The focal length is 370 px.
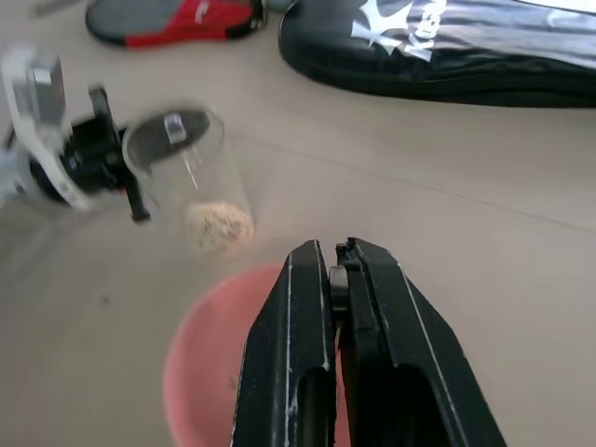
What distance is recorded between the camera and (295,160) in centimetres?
35.6

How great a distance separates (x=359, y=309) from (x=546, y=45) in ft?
1.432

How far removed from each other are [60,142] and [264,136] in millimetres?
187

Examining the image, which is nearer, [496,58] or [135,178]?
[135,178]

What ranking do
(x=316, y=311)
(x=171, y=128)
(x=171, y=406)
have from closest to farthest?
(x=316, y=311) → (x=171, y=406) → (x=171, y=128)

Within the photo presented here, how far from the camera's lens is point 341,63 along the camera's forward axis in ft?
1.364

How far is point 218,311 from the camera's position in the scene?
0.245m

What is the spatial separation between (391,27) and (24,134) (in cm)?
38.9

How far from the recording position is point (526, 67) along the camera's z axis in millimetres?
360

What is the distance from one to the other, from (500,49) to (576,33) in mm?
89

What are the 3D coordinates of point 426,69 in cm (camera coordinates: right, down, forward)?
(14.0, -16.4, 38.8)

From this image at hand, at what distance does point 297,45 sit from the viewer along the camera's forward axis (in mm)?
445

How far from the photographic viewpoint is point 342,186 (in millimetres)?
333

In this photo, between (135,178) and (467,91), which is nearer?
(135,178)

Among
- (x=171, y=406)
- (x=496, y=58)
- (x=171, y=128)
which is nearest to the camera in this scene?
(x=171, y=406)

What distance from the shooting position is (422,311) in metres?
0.066

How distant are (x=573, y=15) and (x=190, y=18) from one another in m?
0.467

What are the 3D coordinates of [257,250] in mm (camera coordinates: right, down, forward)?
(-30, 21, 297)

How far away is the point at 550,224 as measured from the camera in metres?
0.293

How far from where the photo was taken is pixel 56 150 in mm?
249

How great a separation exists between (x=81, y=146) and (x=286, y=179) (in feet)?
0.547

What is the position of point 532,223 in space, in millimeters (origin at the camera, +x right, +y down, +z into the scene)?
(192, -1, 295)

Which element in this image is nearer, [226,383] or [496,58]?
[226,383]
